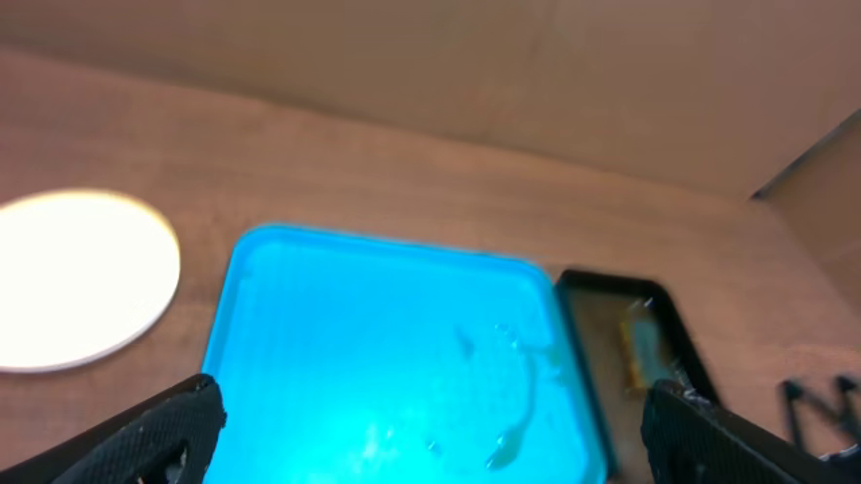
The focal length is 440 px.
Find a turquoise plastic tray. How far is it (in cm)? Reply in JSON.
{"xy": [390, 360], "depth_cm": 47.3}
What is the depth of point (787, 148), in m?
0.876
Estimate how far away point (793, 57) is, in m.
0.704
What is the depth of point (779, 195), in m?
0.984
